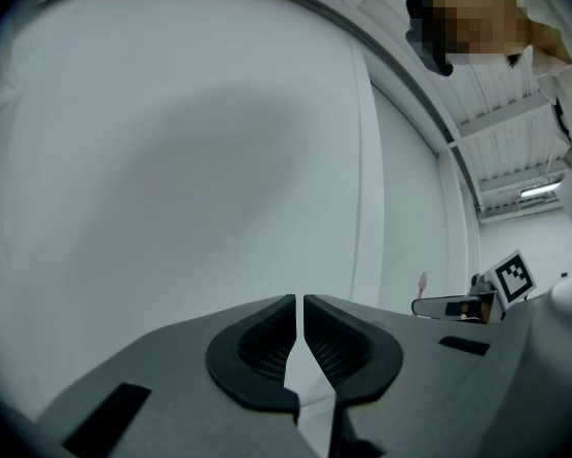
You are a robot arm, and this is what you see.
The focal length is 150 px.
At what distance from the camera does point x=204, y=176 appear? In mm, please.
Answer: Maybe 199 mm.
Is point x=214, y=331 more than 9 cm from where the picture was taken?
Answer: no
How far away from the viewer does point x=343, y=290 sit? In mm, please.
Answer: About 271 mm from the camera.
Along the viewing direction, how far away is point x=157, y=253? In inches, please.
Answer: I'd say 6.6 in.
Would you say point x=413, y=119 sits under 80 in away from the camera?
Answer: yes
